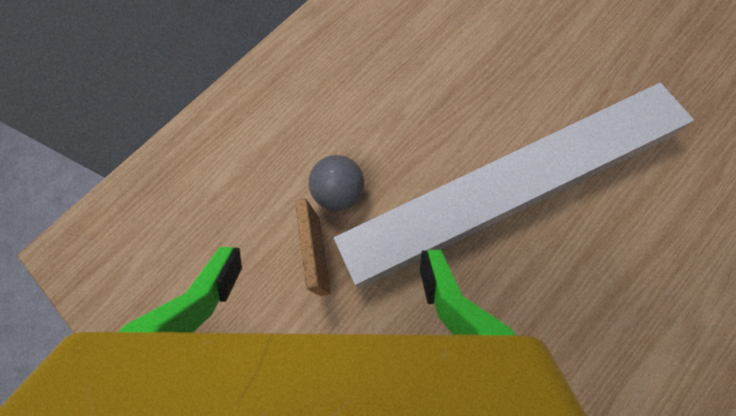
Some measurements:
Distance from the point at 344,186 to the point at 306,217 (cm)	3.3
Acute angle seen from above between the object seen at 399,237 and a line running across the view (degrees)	25
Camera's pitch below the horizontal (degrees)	71
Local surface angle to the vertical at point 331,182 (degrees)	69
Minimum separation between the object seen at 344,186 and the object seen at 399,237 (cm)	1.7
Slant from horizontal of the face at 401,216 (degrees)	0
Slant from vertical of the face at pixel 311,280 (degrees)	90
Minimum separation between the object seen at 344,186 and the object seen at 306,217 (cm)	0.5
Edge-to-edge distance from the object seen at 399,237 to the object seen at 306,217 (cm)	1.1
